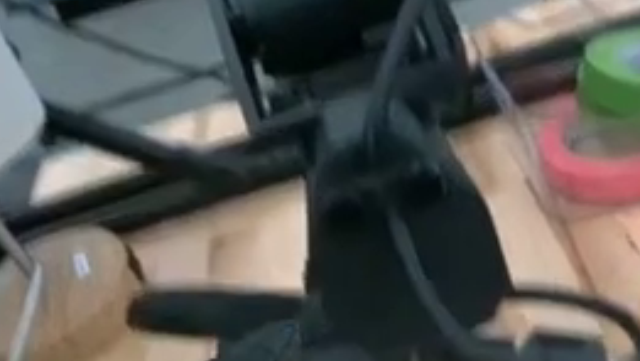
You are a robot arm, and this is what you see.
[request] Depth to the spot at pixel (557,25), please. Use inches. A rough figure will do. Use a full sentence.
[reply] The spot at pixel (557,25) lies at roughly 32 inches from the camera.
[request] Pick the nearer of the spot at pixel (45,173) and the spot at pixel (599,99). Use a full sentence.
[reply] Looking at the spot at pixel (45,173) and the spot at pixel (599,99), the camera sits closer to the spot at pixel (599,99).
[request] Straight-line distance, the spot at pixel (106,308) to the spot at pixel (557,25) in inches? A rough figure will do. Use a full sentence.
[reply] The 3D distance between the spot at pixel (106,308) and the spot at pixel (557,25) comes to 20 inches.
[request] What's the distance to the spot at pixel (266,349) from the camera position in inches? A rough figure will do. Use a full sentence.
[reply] The picture puts the spot at pixel (266,349) at a depth of 4 inches.
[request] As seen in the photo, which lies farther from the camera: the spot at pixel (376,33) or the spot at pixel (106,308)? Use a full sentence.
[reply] Of the spot at pixel (376,33) and the spot at pixel (106,308), the one farther from the camera is the spot at pixel (106,308).
